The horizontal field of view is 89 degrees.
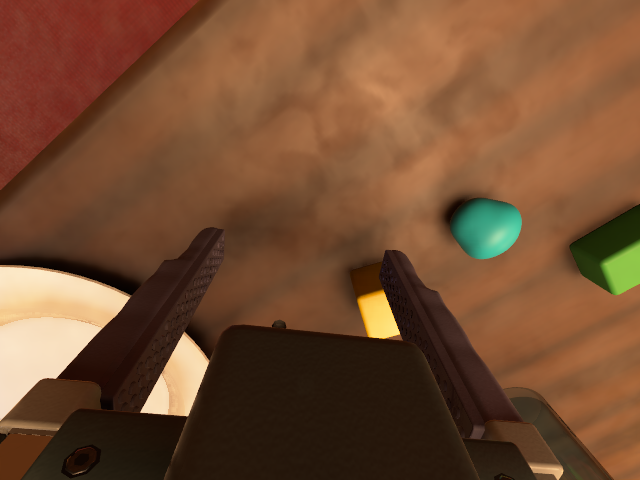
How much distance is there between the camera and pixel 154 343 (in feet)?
0.289

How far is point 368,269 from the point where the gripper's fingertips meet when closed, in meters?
0.054

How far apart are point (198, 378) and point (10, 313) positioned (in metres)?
0.118

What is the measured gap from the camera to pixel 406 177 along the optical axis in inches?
7.46

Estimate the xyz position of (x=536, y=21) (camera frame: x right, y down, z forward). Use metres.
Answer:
(0.107, -0.108, 0.162)

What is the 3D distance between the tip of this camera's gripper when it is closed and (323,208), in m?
0.038

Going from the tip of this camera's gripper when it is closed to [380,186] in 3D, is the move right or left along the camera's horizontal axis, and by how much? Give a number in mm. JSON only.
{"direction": "right", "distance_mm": 43}

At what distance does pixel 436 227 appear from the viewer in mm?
203

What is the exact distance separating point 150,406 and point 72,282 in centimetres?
11.6

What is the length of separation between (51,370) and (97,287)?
93 mm

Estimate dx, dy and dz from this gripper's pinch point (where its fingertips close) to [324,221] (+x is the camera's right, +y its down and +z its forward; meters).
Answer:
(0.011, -0.018, 0.029)

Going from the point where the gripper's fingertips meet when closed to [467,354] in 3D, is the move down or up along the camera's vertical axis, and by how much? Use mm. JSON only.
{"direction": "down", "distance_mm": 28}

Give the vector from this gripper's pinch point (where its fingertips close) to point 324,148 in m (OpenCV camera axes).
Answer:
(0.010, -0.058, 0.012)

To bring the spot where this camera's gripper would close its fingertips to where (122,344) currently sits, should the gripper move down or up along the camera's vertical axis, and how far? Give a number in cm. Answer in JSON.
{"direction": "down", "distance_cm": 1.9}

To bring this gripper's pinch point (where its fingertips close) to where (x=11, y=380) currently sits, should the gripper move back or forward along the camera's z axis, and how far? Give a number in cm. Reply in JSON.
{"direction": "forward", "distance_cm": 5.8}

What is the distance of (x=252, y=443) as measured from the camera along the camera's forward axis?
0.032m

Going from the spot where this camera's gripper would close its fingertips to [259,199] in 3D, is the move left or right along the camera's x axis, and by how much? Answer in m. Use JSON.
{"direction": "left", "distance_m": 0.027}

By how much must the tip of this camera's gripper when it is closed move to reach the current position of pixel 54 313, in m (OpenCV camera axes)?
(-0.153, 0.037, 0.030)

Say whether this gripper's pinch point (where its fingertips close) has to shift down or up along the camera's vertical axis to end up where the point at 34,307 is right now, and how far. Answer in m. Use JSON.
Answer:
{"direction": "down", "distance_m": 0.033}

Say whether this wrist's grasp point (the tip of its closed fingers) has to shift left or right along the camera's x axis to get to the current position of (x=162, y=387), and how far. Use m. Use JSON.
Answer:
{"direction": "left", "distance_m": 0.106}
